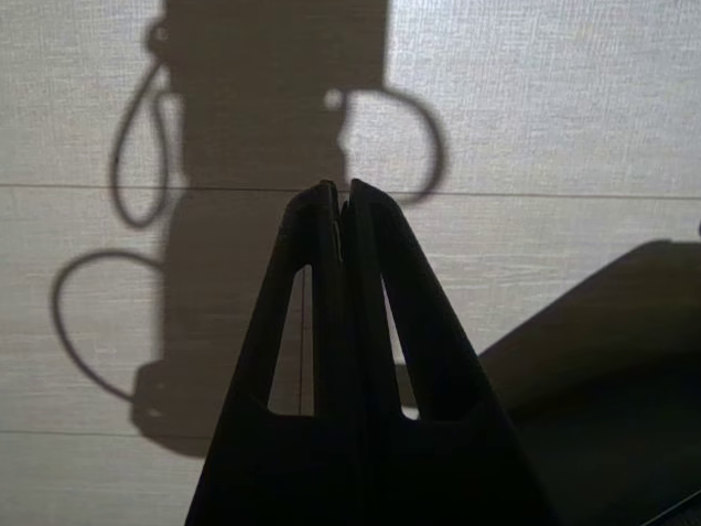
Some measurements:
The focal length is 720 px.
What is the depth value of the spot at column 440, row 246 (cm)?
Answer:
47.4cm
What is the depth value of the spot at column 419, row 90 (cm)?
Answer:
42.9cm
What is the depth value of the spot at column 687, row 403 (cm)?
Answer:
47.9cm
What is the depth value of the spot at column 422, row 68 (cm)?
Answer:
42.4cm
What is the depth value of the spot at column 43, row 73 (cm)?
Answer:
40.7cm
